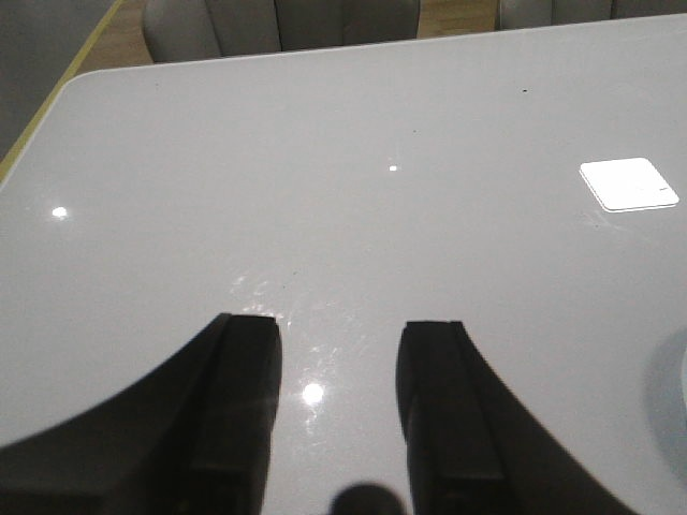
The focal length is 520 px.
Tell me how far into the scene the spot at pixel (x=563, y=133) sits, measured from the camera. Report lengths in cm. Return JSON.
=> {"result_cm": 59.4}
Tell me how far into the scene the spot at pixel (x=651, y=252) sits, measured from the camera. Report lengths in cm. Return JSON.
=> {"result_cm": 45.5}
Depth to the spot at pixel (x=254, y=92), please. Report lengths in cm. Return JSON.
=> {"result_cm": 71.6}
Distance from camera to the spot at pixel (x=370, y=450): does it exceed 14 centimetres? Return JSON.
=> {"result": true}
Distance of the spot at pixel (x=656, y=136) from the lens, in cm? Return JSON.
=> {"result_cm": 57.7}
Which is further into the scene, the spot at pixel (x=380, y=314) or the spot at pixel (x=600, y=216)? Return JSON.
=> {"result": "spot at pixel (x=600, y=216)"}
